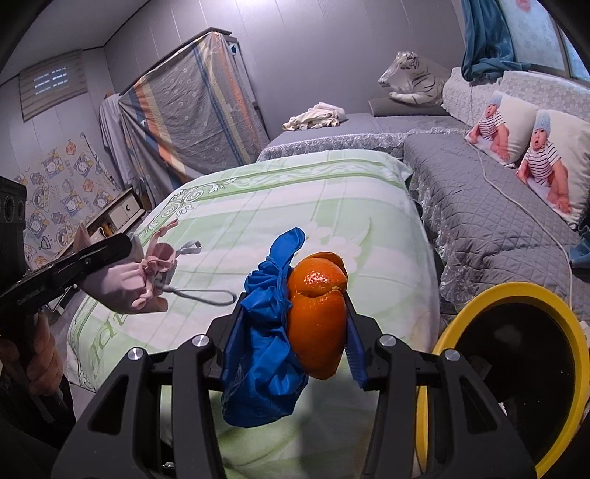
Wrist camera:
- the surface at <203, 144> depth estimate: 194.1 cm
- straight-line distance the surface at <281, 366> to the surface at <299, 320>: 2.3 cm
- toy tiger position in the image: no toy tiger in view
- depth to the crumpled blue plastic bag: 9.4 cm
